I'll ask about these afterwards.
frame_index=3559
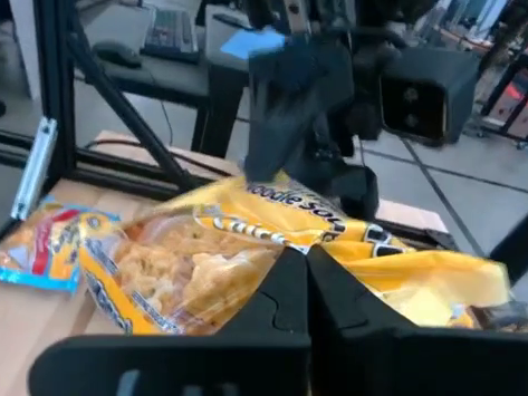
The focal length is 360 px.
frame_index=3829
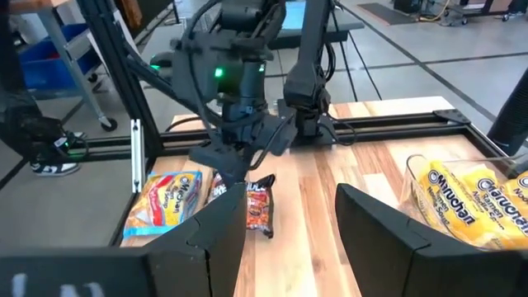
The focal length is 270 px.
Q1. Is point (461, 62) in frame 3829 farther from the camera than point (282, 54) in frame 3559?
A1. yes

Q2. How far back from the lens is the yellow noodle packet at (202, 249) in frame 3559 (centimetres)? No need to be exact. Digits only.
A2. 12

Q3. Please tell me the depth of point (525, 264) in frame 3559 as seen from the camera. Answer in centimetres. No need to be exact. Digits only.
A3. 135

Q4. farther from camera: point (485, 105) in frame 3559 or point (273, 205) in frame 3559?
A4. point (485, 105) in frame 3559

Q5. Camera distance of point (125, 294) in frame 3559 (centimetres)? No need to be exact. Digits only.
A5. 14

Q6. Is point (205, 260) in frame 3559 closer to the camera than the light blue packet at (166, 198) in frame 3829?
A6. yes

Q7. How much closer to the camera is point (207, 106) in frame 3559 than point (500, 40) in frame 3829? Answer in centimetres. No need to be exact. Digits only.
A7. 221

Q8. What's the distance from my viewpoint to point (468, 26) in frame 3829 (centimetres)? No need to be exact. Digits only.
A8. 356

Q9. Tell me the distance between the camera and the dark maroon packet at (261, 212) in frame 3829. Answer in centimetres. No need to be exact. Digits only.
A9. 44

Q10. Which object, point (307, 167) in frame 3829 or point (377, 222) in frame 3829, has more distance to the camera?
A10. point (307, 167) in frame 3829

